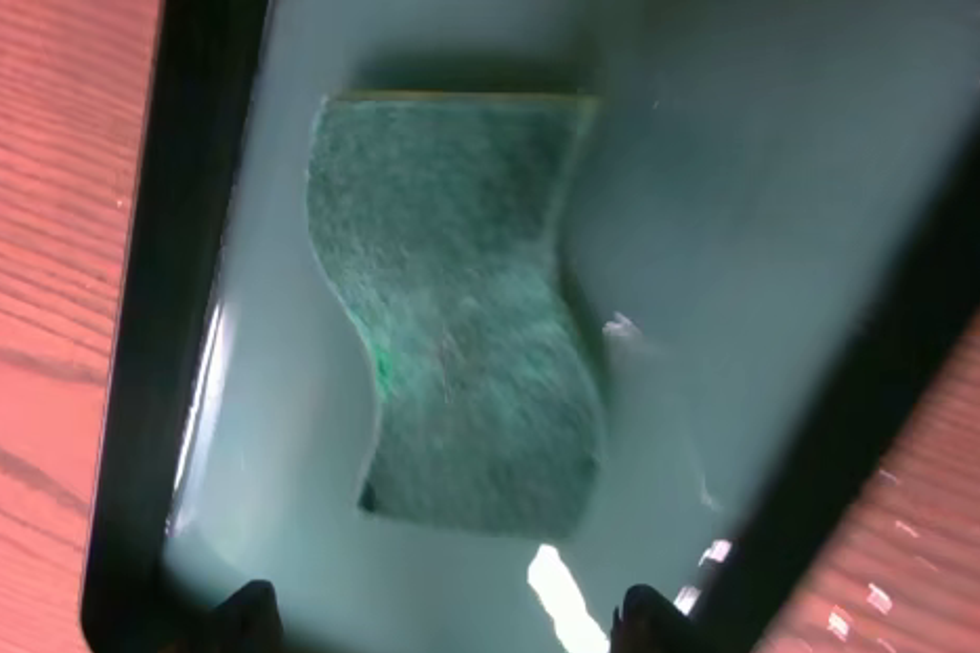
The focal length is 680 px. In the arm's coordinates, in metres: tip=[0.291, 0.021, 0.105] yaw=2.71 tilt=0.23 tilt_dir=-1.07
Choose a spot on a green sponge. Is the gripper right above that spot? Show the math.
Green sponge: at (464, 313)
Going straight down, the gripper lands at: (506, 404)
Error right in the image ≈ -0.012 m
Error up in the image ≈ 0.023 m
Image right, in the arm's axes = (cos(yaw), sin(yaw)) = (cos(2.71), sin(2.71)) = (-0.908, 0.418)
Image up, in the arm's axes = (-sin(yaw), cos(yaw)) = (-0.418, -0.908)
Move = error right × image right + error up × image up = -0.012 × (-0.908, 0.418) + 0.023 × (-0.418, -0.908) = (0.001, -0.026) m
Target = tip + move = (0.291, 0.021) + (0.001, -0.026) = (0.292, -0.005) m
Length of the move = √(0.001² + (-0.026)²) = 0.026 m
Lined up (within 0.02 m)? 0.026 ≥ 0.02, so no
